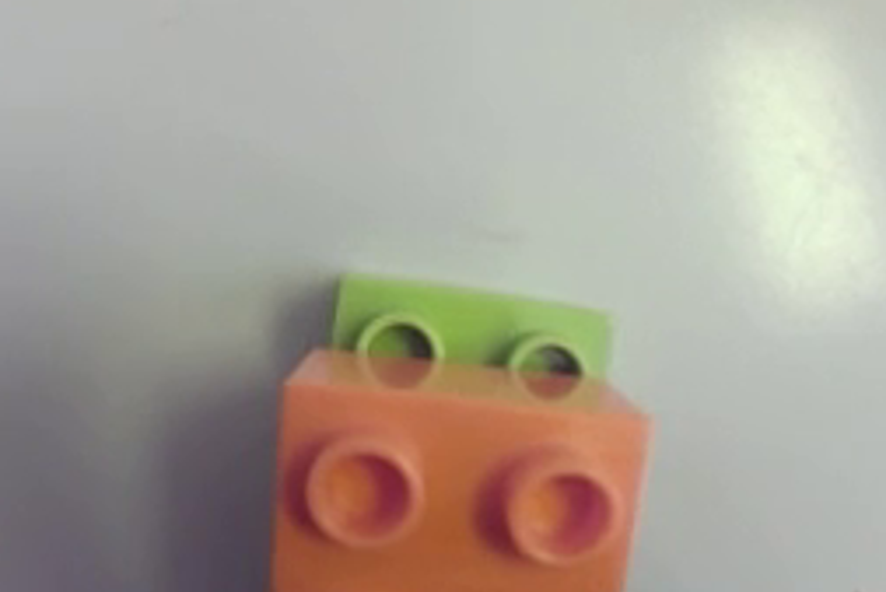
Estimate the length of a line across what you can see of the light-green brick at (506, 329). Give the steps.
Real size ≈ 3.2 cm
Endpoints: (333, 311), (612, 340)
Size in pixels = sqrt((612 - 333)^2 + (340 - 311)^2) = 281 px
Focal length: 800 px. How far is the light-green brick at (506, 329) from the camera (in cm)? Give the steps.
Distance from the camera = focal length * real size / size in pixels = 800 * 3.2 / 281 = 9.1 cm
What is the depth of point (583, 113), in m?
0.099
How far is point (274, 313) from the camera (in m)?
0.103
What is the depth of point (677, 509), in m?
0.110
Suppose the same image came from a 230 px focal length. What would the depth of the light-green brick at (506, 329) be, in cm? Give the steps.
Distance from the camera = focal length * real size / size in pixels = 230 * 3.2 / 281 = 2.6 cm
